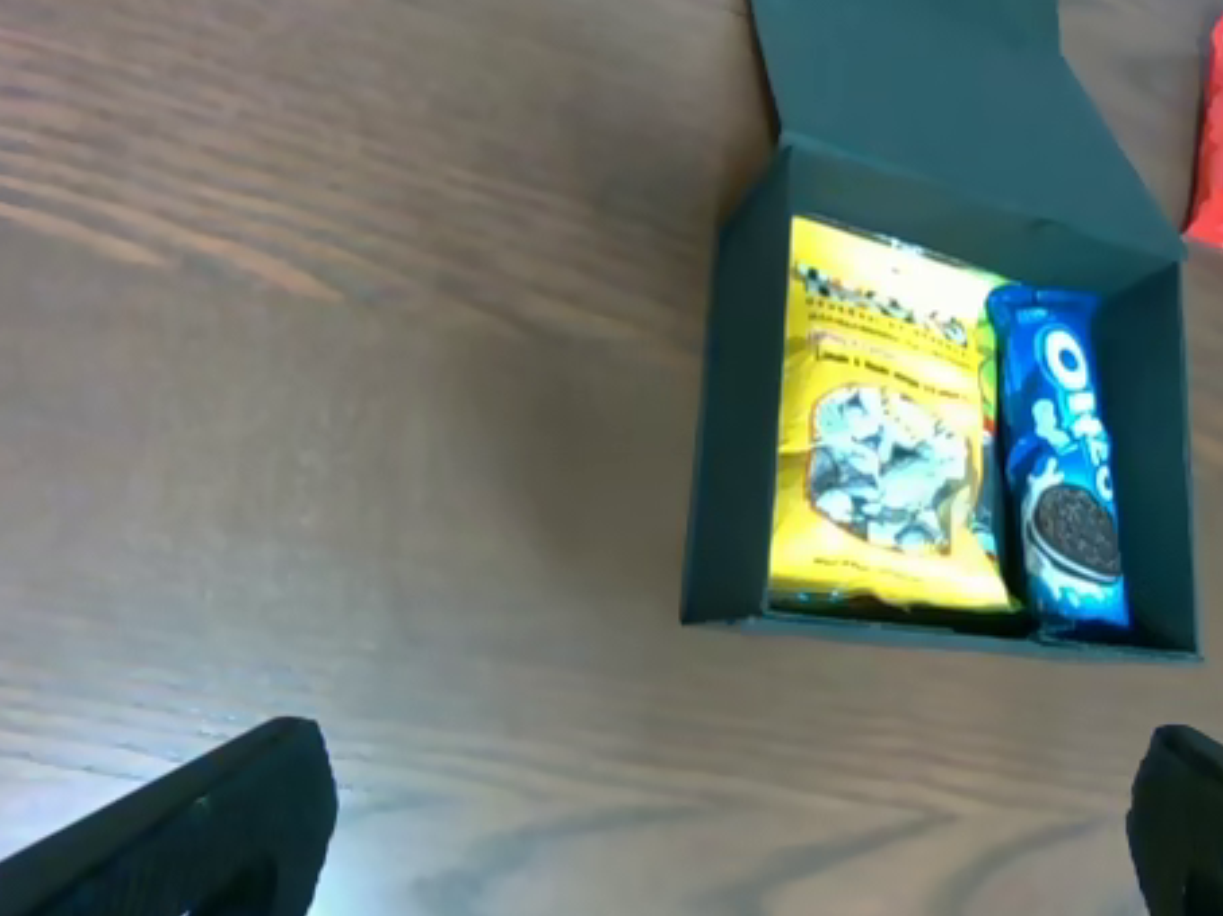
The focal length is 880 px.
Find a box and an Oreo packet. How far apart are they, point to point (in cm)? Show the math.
Box: at (949, 152), depth: about 37.4 cm
Oreo packet: at (1057, 470), depth: about 39.0 cm
Offset across the image: about 14.6 cm
Depth offset = 39.0 - 37.4 = 1.6 cm
Distance = sqrt(offset across the image^2 + depth offset^2) = sqrt(14.6^2 + 1.6^2) = 14.7 cm
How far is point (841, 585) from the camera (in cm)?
34.3
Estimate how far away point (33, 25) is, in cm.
32.6
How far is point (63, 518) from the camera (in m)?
0.30
